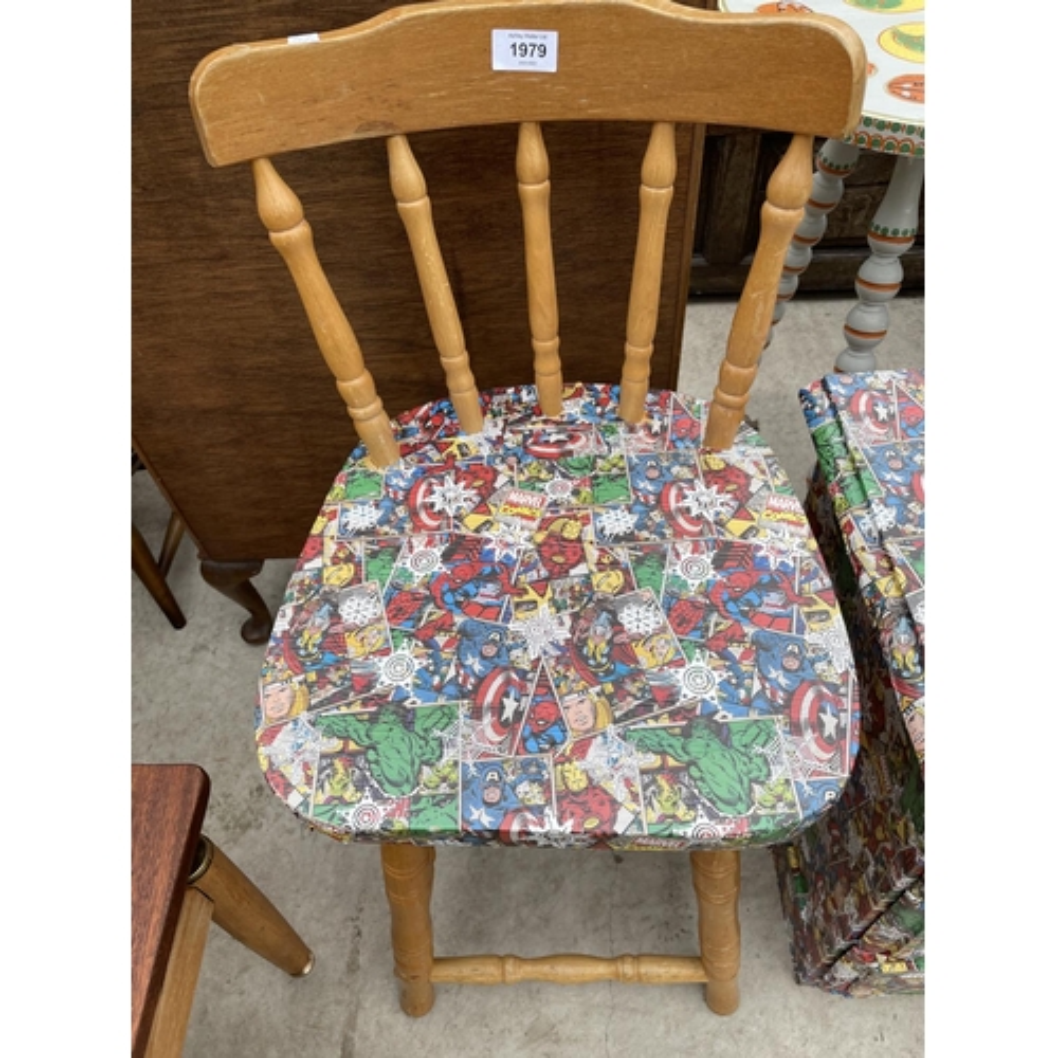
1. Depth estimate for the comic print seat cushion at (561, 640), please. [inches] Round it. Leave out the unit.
34
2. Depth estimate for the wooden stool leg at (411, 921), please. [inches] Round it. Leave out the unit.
39
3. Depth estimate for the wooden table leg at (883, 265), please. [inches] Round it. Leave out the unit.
49
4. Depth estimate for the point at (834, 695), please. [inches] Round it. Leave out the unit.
32
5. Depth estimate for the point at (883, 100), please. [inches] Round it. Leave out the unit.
38
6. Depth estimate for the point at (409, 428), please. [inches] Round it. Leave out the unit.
39
